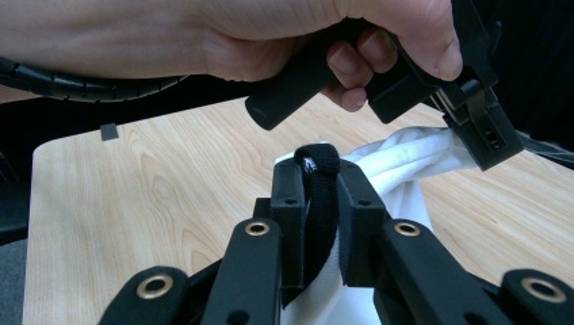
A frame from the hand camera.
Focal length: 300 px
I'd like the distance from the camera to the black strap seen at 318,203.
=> That's 9.1cm.
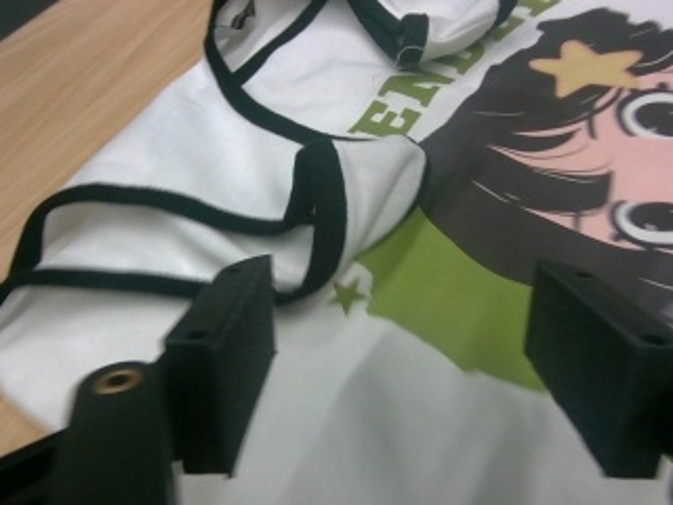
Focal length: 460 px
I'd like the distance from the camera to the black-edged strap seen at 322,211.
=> That's 13.0cm.
